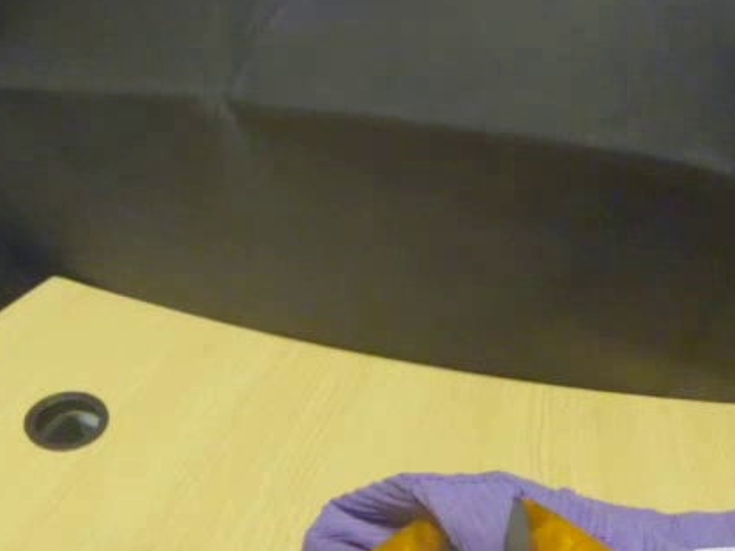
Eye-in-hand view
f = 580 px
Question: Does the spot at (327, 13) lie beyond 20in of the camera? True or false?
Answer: False

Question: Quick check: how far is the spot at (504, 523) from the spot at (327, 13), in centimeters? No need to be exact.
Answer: 31cm

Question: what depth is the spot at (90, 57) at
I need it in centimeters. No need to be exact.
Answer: 37cm

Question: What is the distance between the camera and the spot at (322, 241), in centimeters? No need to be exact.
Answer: 37cm

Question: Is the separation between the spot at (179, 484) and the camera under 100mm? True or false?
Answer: False

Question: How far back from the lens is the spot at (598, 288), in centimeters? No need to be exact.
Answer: 32cm

